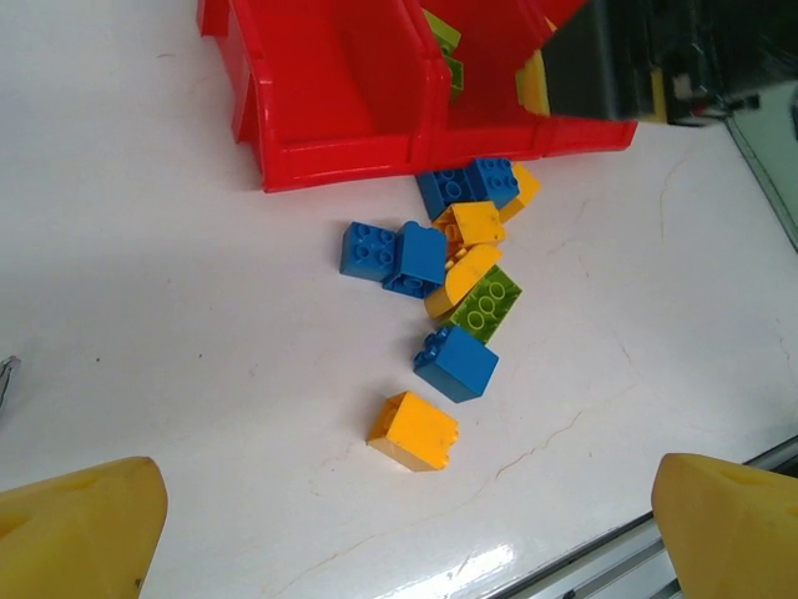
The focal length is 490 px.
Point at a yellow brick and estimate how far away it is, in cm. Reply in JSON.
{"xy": [533, 85], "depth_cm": 26.1}
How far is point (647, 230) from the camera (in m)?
0.487
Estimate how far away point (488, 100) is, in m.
0.432
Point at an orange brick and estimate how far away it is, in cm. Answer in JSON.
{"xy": [414, 429], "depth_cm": 28.3}
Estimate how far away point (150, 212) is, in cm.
29.2
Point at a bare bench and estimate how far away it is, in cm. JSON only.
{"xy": [187, 311], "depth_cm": 28.3}
